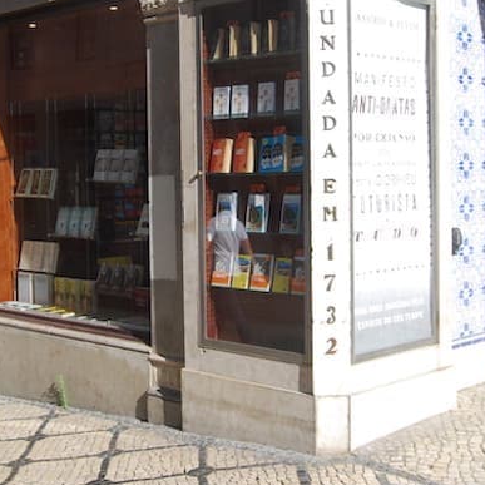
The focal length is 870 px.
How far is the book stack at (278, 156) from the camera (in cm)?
552.3
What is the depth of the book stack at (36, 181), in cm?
765.6
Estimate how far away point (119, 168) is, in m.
6.94
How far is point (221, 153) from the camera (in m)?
5.74
